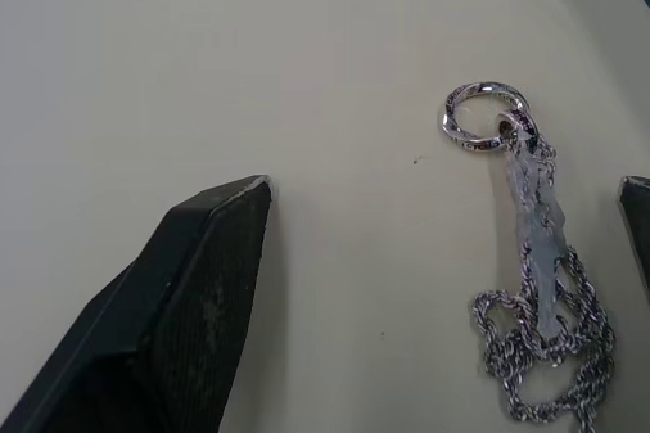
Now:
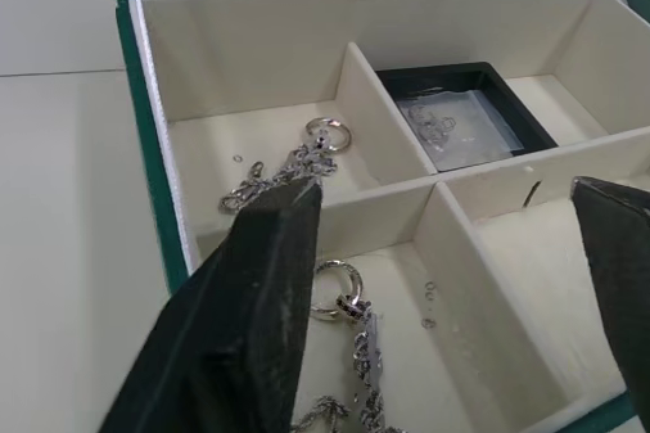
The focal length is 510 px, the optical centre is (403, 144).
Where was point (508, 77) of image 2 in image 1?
out of view
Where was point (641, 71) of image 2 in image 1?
out of view
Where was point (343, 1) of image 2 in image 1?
out of view
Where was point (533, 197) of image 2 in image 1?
out of view
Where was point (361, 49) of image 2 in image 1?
out of view
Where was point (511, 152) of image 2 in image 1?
out of view
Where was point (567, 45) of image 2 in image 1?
out of view
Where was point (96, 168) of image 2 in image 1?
out of view
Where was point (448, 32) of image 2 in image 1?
out of view
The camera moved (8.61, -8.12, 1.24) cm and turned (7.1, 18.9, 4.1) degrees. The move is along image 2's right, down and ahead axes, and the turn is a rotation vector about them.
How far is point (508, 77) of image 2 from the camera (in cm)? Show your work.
In image 1: out of view, so can't triangulate
Estimated depth ~ 27.1 cm
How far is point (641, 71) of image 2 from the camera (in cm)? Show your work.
In image 1: out of view, so can't triangulate
Estimated depth ~ 24.4 cm
